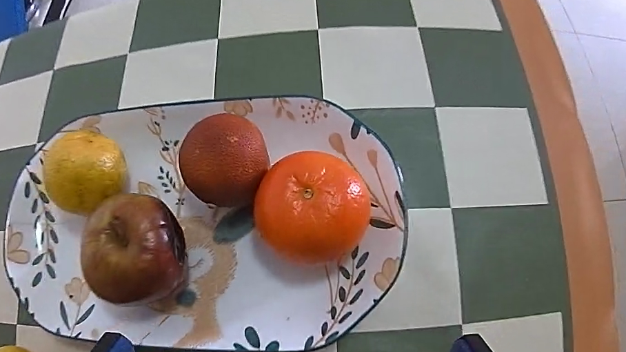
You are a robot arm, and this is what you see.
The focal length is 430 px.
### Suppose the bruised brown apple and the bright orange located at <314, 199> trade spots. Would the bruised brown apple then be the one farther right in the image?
yes

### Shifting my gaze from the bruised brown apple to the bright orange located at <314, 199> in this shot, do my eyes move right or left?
right

